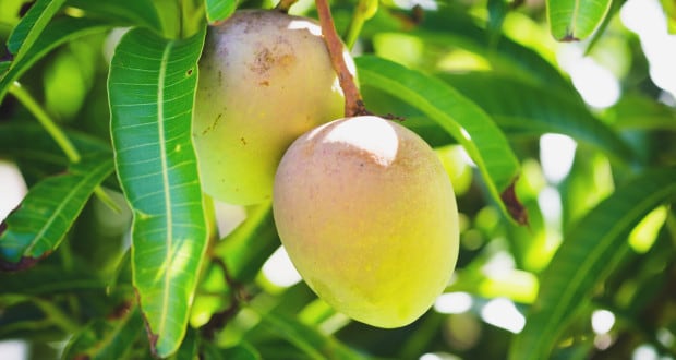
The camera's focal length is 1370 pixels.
What's the actual width across the unripe mango at (369, 218) in millimetres?
82

What is the depth value of the unripe mango at (369, 218) in millimetres?
628

